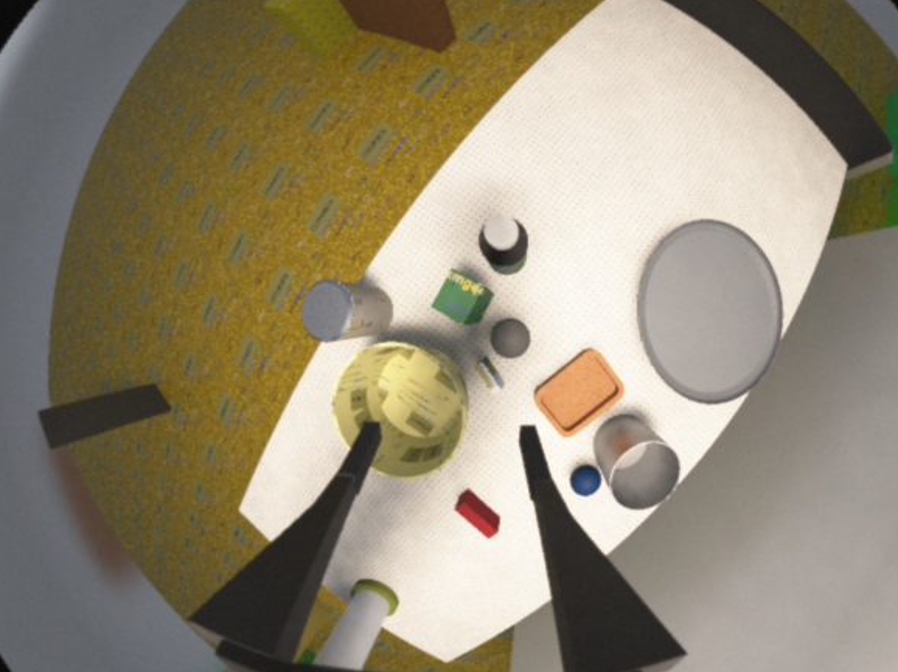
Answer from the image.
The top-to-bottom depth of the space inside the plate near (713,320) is 1.3 centimeters.
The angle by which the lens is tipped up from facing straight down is 12°.
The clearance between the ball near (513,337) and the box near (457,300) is 1.9 centimeters.
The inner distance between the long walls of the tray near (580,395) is 5.9 centimeters.
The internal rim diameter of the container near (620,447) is 8.1 centimeters.
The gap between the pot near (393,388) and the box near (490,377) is 1.9 centimeters.
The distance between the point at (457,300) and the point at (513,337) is 9.9 centimeters.
